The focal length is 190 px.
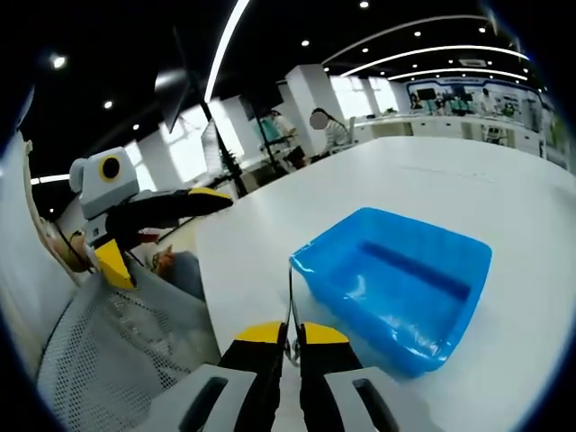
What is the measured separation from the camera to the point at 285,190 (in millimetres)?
604

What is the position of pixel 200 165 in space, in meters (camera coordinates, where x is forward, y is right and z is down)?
(3.492, -1.889, -1.385)

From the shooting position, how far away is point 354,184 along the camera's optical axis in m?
0.46

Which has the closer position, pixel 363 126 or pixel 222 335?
pixel 222 335

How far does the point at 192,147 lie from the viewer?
10.875ft

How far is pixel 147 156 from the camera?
2902mm

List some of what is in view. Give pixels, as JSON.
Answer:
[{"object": "tweezers", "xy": [292, 307]}]

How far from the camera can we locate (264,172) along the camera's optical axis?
99.13 inches

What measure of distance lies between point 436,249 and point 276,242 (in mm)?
254

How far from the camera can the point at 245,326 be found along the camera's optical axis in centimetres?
19.6

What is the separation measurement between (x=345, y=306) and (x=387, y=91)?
7040 mm

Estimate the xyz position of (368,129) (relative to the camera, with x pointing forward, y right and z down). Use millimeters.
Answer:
(2484, 1224, -1599)

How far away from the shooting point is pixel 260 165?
6.661 ft

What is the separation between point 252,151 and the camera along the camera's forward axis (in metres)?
3.93

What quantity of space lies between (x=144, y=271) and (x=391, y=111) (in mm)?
5777

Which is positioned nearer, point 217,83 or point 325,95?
point 217,83

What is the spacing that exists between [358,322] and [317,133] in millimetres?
4217
